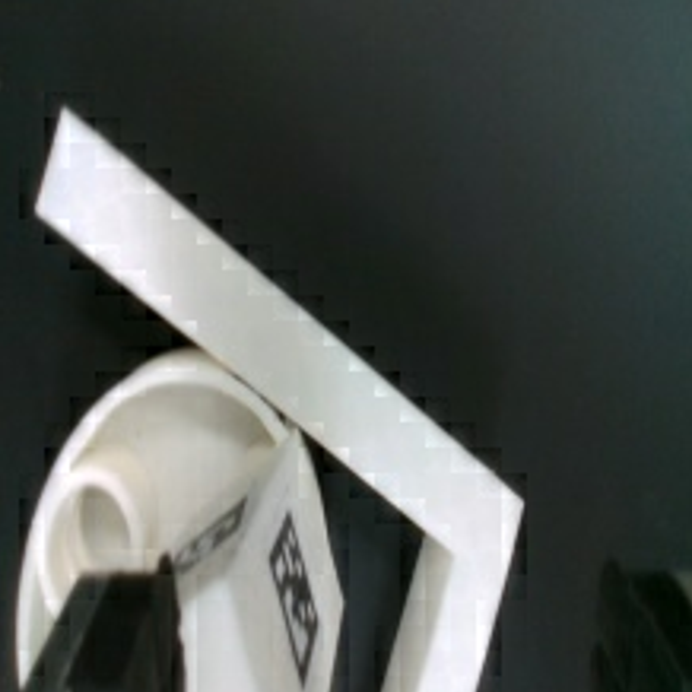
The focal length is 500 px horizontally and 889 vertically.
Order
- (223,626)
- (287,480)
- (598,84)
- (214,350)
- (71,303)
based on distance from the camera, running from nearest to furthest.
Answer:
(223,626) → (287,480) → (214,350) → (71,303) → (598,84)

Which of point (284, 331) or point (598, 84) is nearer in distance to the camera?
point (284, 331)

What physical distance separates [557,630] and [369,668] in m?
0.082

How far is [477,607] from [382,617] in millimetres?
42

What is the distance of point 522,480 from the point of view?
8.27 inches

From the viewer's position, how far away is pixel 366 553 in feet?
0.666

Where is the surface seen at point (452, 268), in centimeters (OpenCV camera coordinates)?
(4.3, -1.8, 20.2)

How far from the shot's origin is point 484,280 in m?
0.204

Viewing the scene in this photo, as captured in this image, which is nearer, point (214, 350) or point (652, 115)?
point (214, 350)

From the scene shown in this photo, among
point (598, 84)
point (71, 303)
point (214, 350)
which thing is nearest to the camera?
point (214, 350)

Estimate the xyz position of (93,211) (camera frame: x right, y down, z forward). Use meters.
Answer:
(-0.078, -0.024, 0.157)

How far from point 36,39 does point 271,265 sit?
0.307 feet

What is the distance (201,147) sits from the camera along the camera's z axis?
0.619ft

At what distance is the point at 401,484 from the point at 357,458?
0.054ft

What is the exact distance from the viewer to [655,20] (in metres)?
0.209

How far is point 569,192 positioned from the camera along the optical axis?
0.207 meters

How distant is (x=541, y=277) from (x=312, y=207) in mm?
96

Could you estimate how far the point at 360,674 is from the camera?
205 millimetres

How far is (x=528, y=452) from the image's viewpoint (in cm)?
21.0

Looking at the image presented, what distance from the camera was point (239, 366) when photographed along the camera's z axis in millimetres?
164

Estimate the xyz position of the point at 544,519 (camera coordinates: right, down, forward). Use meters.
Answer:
(0.084, 0.041, 0.212)

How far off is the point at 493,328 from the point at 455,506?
0.051 m

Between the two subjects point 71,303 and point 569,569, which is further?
point 569,569
